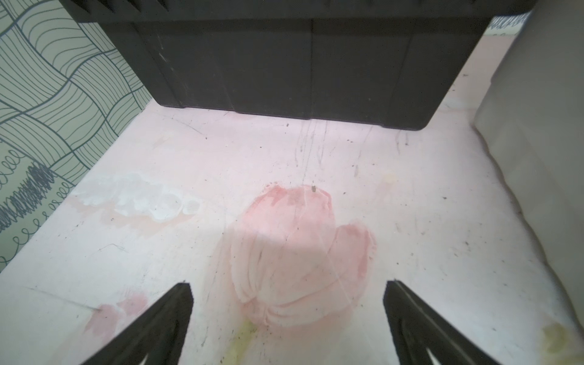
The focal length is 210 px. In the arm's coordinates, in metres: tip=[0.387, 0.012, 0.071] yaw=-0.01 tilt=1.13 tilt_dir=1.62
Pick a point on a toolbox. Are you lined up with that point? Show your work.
Toolbox: at (284, 63)
Going straight down, the gripper lands at: (298, 310)
Error right in the image: about -0.002 m
Error up in the image: about 0.169 m
Image right, in the arm's axes = (cos(yaw), sin(yaw)) = (cos(-0.01), sin(-0.01)) = (1.000, -0.010)
Image up, in the arm's axes = (-sin(yaw), cos(yaw)) = (0.010, 1.000)
Move = error right * image right + error up * image up = -0.002 * (1.000, -0.010) + 0.169 * (0.010, 1.000) = (0.000, 0.169) m
Target = tip + move = (0.387, 0.012) + (0.000, 0.169) = (0.387, 0.181) m
Length of the move = sqrt(0.000^2 + 0.169^2) = 0.169 m
Lined up (within 0.02 m)? 0.169 >= 0.02, so no
